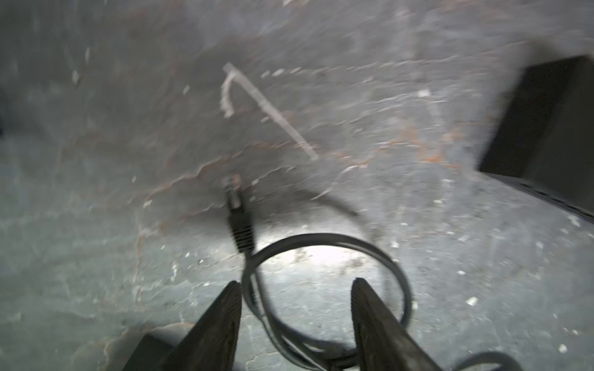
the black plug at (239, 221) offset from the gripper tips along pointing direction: 39mm.
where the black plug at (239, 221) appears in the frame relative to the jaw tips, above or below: Above.
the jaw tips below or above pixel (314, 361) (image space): Above.
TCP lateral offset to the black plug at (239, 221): Left: 33mm.
